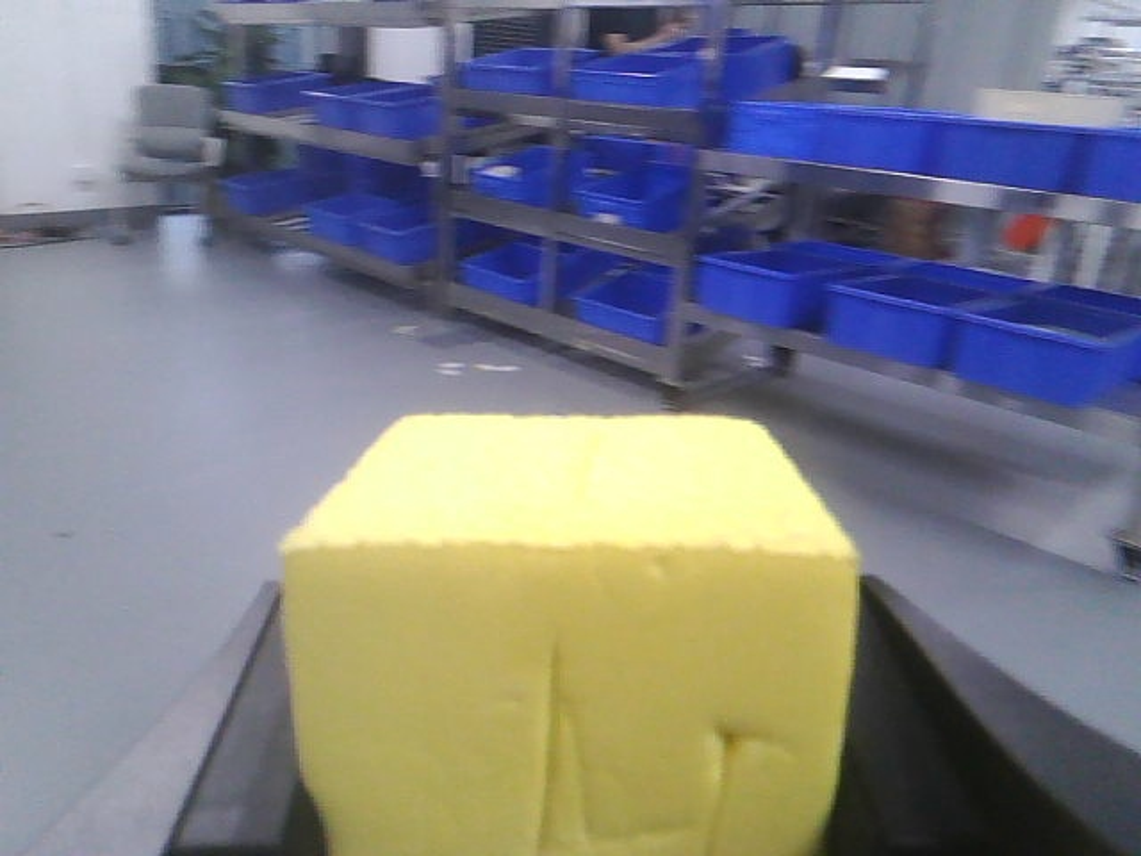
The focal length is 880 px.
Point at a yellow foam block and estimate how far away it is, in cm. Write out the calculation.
Position in the image: (571, 626)
Opposite edges: (284, 634), (854, 634)
Size in pixels = 854 - 284 = 570 px
Physical size ≈ 5.4 cm
Depth = focal length × physical size / size in pixels = 880 × 5.4 / 570 = 8.3 cm
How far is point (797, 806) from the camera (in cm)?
9.0
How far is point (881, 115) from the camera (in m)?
2.27
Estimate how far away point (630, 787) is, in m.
0.09
